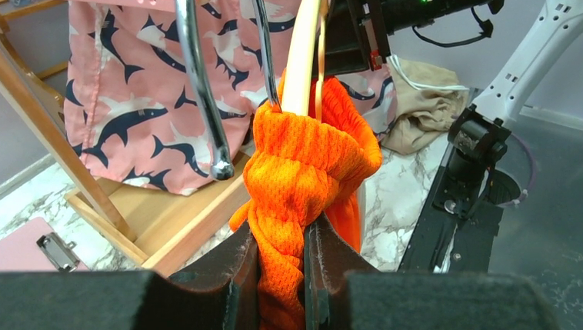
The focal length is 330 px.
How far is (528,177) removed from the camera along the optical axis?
61.9 centimetres

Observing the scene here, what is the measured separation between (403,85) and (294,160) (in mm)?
707

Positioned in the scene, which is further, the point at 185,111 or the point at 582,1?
the point at 185,111

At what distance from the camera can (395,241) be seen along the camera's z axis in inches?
21.29

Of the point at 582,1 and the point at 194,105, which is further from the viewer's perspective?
the point at 194,105

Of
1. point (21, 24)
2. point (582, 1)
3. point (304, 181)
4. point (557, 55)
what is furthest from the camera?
point (21, 24)

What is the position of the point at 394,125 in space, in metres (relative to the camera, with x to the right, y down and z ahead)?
(0.214, -0.081, 0.683)

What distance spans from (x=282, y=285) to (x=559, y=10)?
561mm

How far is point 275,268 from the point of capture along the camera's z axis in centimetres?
9.8

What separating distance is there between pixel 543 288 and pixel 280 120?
1.835 ft

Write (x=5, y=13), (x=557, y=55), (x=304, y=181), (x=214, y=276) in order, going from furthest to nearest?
(x=5, y=13) → (x=557, y=55) → (x=304, y=181) → (x=214, y=276)

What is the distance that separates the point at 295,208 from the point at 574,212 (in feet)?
2.212

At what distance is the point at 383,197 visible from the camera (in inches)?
23.81

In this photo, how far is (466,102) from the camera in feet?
2.552

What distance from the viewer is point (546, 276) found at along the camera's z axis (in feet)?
1.583

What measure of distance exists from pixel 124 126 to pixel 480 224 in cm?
65.4

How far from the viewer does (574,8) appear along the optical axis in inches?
16.82

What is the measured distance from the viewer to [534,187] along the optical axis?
600mm

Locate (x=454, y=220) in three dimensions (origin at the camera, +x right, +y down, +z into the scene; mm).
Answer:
(283, 96, 559)

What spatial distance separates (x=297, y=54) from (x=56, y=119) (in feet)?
2.262

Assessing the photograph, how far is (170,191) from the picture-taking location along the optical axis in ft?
2.028

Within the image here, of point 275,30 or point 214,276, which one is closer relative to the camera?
point 214,276

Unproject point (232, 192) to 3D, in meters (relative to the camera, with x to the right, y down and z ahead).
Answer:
(-0.099, 0.047, 0.566)
